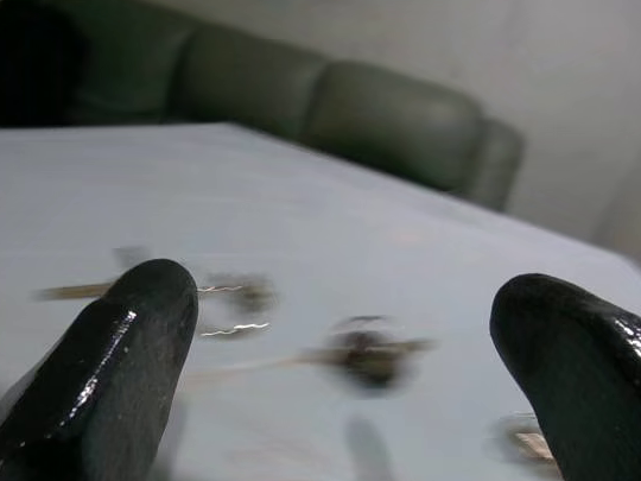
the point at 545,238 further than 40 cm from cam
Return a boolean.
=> True
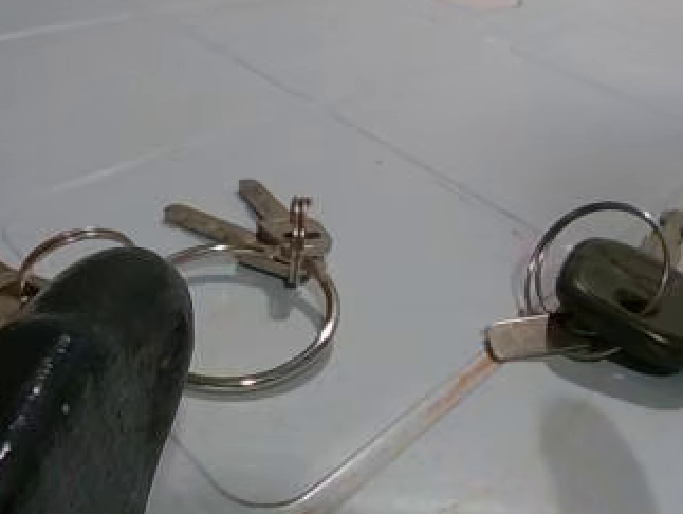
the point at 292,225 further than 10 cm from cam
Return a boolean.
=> True
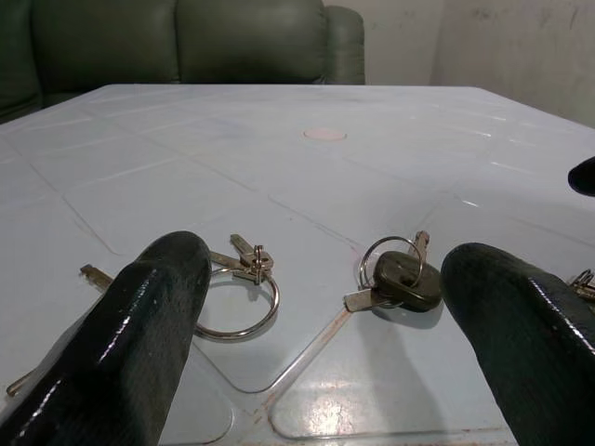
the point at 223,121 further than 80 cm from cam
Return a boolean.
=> False
